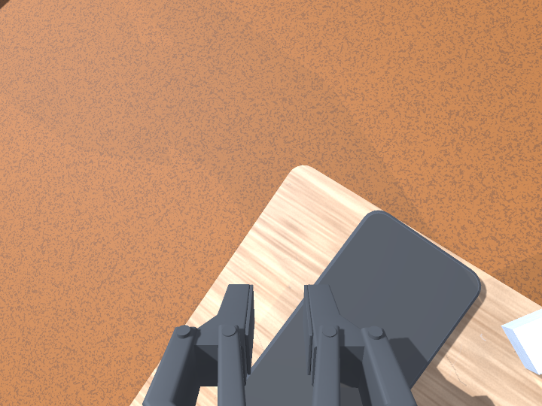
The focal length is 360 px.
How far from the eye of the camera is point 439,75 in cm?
21.7

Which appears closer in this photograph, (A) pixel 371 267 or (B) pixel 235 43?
(A) pixel 371 267

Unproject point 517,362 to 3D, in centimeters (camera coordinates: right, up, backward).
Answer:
(12.4, -8.0, -18.0)

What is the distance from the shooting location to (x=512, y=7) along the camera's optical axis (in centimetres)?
21.6

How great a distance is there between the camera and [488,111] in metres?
0.207

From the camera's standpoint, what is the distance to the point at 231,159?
232mm

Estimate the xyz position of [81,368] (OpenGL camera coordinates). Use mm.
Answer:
(-118, -103, -223)

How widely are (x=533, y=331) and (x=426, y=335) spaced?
4.7 centimetres

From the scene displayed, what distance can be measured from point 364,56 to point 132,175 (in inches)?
6.73

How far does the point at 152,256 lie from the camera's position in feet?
0.751

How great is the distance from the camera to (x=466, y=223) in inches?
7.79

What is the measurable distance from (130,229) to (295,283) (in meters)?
0.113

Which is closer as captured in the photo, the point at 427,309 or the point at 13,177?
the point at 427,309

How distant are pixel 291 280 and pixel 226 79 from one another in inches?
5.50

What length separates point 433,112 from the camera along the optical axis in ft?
0.699

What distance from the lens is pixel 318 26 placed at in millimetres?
238

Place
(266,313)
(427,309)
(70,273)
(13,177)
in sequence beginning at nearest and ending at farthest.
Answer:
(427,309) < (266,313) < (70,273) < (13,177)
